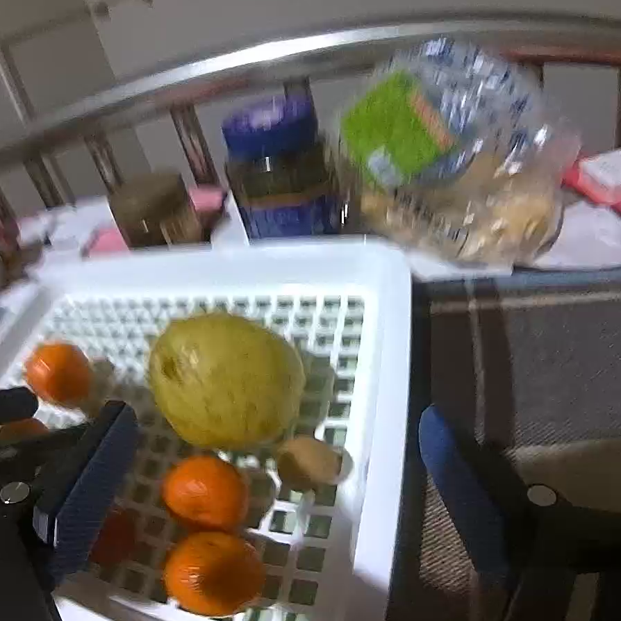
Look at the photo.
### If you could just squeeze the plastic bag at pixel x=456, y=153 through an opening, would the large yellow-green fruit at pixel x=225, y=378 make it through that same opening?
Yes

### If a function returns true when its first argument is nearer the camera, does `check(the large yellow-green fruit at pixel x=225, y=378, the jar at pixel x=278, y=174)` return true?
Yes

